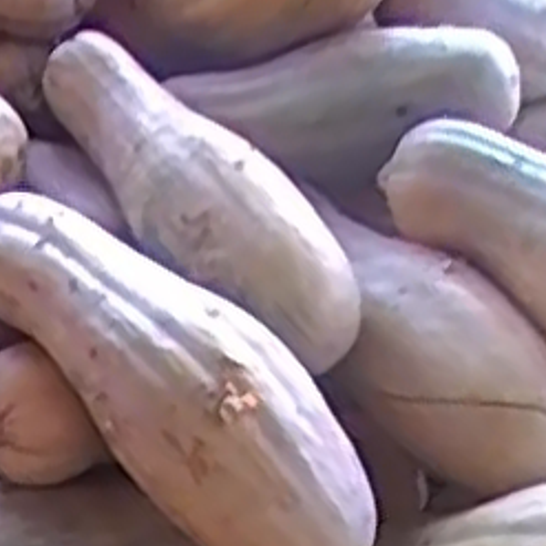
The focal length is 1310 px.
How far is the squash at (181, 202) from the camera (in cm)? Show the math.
Opposite edges: (41, 78), (360, 318)
Real size ~ 30.9 cm
Size in the image = sqrt((360 - 41)**2 + (318 - 78)**2) = 399 px
Depth = focal length * real size / size in the image = 1310 * 30.9 / 399 = 101.5 cm
